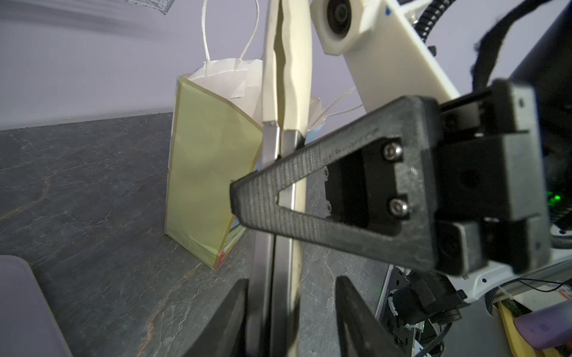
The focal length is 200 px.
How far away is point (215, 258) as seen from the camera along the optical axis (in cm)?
32.1

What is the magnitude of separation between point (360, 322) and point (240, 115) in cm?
18.8

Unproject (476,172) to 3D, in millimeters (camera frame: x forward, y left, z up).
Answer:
(72, -67, 1)

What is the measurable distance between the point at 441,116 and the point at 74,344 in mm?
405

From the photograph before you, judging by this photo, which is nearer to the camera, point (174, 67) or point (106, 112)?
point (106, 112)

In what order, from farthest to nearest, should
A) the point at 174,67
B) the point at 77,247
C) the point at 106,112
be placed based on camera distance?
1. the point at 174,67
2. the point at 106,112
3. the point at 77,247

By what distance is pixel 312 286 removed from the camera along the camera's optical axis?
0.401 m

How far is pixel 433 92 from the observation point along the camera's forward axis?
0.324 feet

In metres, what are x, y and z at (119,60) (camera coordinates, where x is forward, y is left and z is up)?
(0.458, 0.388, 0.245)

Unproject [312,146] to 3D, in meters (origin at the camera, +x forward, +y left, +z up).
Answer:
(0.082, -0.009, 0.011)

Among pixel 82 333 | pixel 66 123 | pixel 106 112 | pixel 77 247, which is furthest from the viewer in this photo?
pixel 106 112

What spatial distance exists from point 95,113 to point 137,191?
243 mm

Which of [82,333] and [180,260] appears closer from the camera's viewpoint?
[82,333]

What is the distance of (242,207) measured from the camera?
3.11 inches

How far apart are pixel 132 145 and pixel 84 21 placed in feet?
0.742

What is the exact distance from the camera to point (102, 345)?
240 millimetres

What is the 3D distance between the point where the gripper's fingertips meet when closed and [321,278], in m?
0.364

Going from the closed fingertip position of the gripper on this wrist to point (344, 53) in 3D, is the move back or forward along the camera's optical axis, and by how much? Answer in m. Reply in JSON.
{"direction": "forward", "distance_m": 0.030}

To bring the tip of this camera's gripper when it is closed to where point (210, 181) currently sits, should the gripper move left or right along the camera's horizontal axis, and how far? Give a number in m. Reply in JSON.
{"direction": "left", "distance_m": 0.100}

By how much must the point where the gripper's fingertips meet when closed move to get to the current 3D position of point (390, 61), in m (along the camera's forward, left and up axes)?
(0.012, -0.054, 0.107)

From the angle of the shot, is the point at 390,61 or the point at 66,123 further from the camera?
the point at 66,123

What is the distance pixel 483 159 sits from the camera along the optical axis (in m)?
0.070

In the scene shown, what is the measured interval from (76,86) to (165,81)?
0.185m

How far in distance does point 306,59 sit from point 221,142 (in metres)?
0.160

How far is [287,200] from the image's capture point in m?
0.084

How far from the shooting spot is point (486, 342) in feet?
1.585

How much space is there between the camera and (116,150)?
424mm
